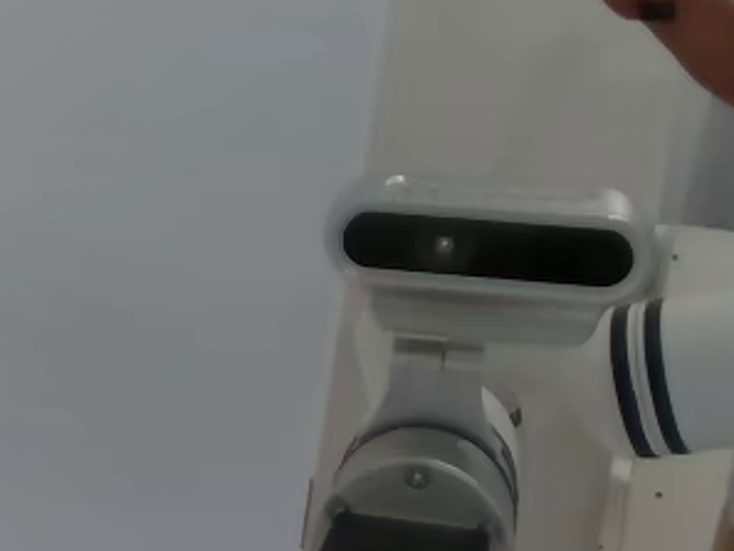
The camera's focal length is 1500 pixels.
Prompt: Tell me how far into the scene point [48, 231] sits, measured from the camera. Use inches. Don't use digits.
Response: thirty-three inches

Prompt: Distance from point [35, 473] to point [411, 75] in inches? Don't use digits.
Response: forty-nine inches

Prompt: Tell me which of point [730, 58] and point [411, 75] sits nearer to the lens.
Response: point [730, 58]

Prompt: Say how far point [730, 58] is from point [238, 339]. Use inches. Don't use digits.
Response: nineteen inches

